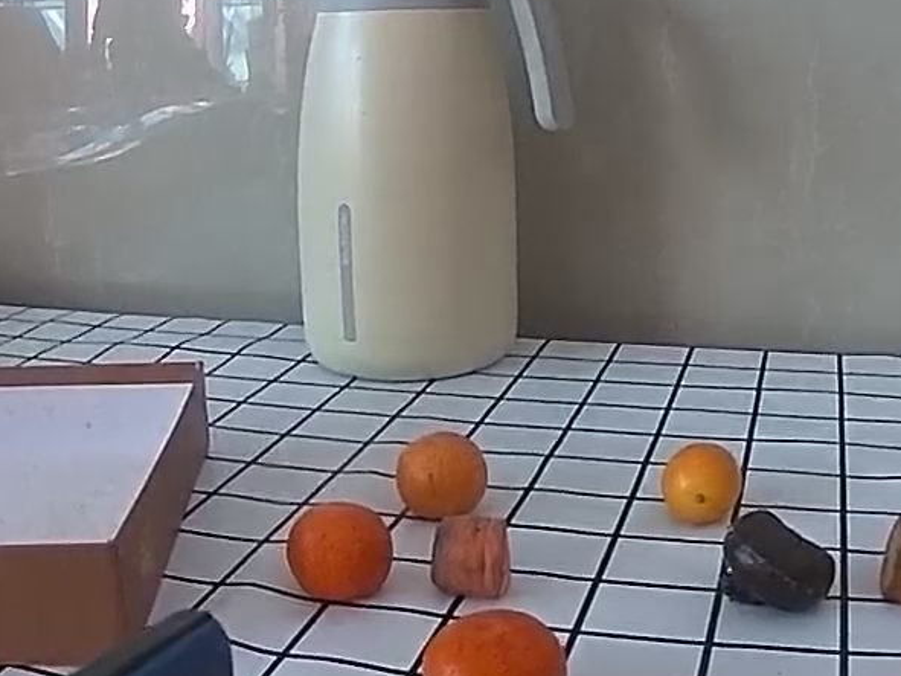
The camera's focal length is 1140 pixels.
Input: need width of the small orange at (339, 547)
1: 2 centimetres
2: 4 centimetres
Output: 2
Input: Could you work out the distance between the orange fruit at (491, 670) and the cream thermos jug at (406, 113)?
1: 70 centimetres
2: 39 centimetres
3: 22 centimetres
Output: 2
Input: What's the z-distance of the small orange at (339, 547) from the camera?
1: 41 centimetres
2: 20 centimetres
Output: 1
